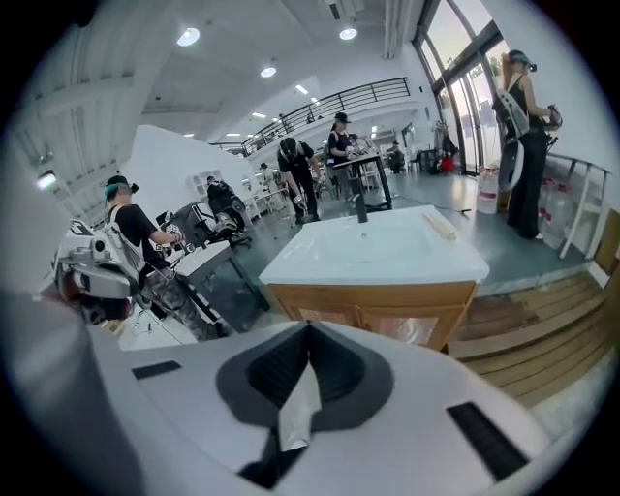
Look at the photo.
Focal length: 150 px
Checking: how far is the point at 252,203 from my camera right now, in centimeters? 442.7
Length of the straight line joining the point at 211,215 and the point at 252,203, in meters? 2.271
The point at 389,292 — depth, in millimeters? 300
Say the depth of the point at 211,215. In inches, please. 91.2
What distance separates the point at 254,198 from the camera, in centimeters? 448.3
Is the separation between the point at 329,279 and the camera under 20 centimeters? No
